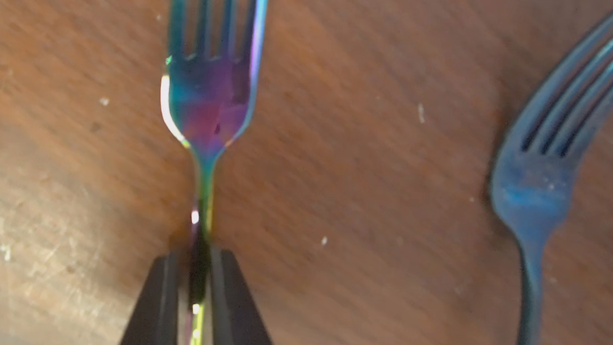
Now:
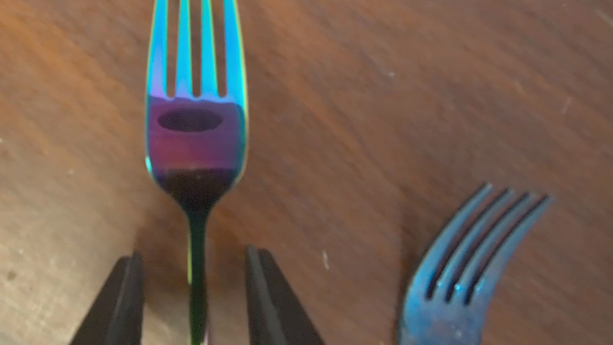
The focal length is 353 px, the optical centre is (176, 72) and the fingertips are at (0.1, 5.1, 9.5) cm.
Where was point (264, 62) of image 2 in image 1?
out of view
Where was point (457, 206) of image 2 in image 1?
[559, 58]
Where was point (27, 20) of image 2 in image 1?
out of view
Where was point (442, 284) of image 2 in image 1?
[540, 137]
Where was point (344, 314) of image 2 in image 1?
[436, 168]
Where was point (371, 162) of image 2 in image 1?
[474, 11]
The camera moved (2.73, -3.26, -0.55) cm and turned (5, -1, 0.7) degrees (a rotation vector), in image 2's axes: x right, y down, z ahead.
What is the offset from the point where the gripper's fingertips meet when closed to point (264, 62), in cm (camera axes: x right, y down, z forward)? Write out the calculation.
Match in image 1: out of view, so can't triangulate
Depth by eye ≈ 10.3 cm
Right of the camera = (x - centre x) * depth / focal length = (264 - 176) * 10.3 / 353 = 2.6 cm
Down from the camera = (y - centre y) * depth / focal length = (62 - 72) * 10.3 / 353 = -0.3 cm
Offset = (right, down, depth) - fingertips = (2.6, -0.3, 10.3) - (0.1, 5.1, 9.5) = (2.5, -5.4, 0.8) cm
If I closed now, would that point be between the fingertips? no
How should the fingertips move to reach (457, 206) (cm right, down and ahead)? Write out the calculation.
Match in image 1: (559, 58)
Lens distortion: small, but non-square pixels can throw off triangulation
Depth by eye ≈ 10.2 cm
Right of the camera ≈ 8.1 cm
Down from the camera ≈ 3.6 cm
Offset = (right, down, depth) - fingertips = (8.1, 3.6, 10.2) - (0.1, 5.1, 9.5) = (8.0, -1.5, 0.7) cm
If I closed now, would that point be between the fingertips? no
